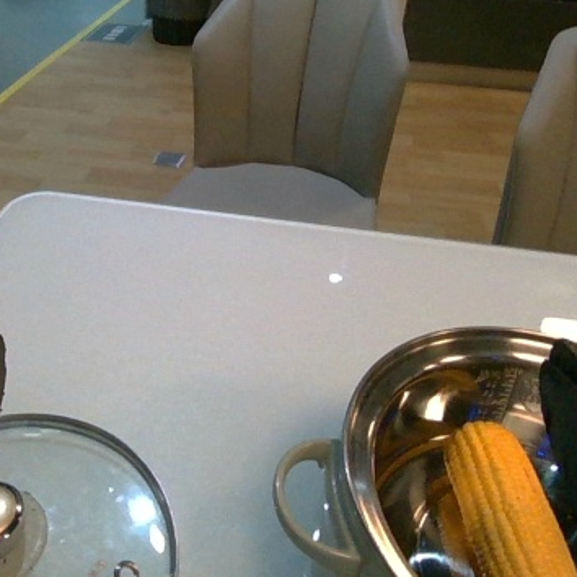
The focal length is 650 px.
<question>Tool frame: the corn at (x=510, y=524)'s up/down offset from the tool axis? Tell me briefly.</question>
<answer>I'd say 228 mm down.</answer>
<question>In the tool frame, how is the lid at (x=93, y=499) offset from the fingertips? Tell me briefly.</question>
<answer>Move 94 mm left, 346 mm down and 230 mm forward.</answer>
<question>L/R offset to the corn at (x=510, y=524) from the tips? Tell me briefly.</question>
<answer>Roughly 143 mm right for the corn at (x=510, y=524).</answer>
